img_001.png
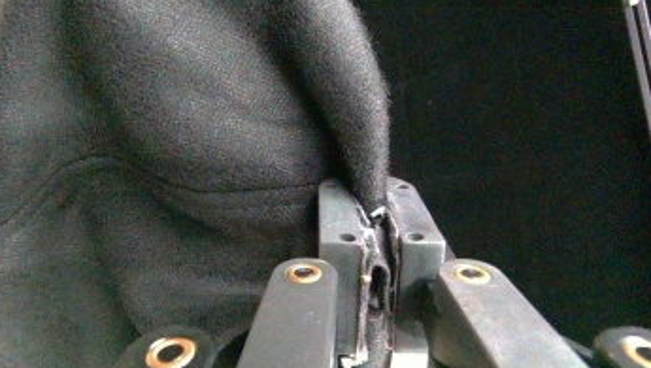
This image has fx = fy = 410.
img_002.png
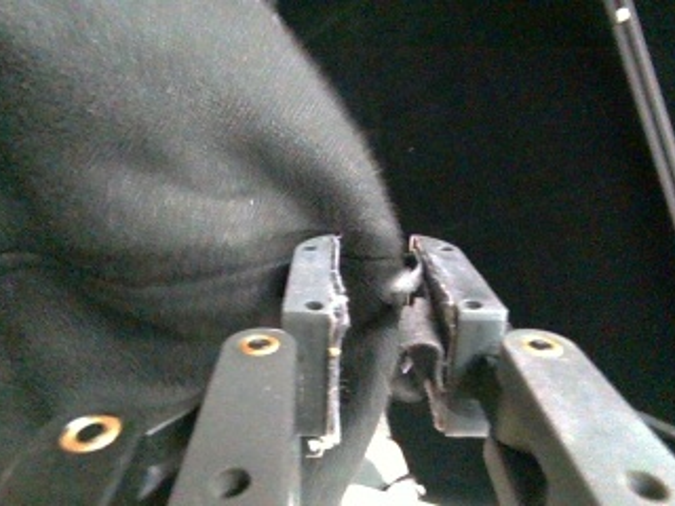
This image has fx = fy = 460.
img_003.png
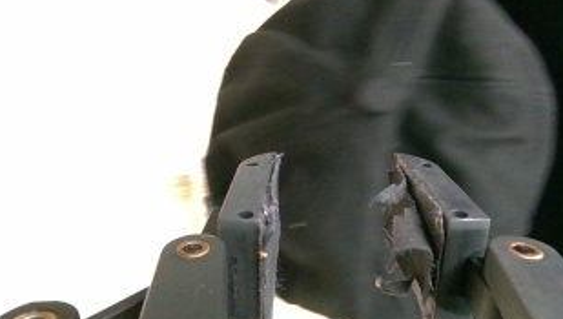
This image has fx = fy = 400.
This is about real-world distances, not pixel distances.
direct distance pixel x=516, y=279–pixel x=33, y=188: 32.7 centimeters
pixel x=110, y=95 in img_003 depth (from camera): 35.5 centimeters
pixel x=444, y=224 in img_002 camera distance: 115.9 centimeters
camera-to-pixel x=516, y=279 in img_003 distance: 6.0 centimeters
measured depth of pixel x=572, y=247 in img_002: 100.5 centimeters
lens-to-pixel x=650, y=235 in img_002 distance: 92.3 centimeters
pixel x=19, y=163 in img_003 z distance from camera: 30.0 centimeters
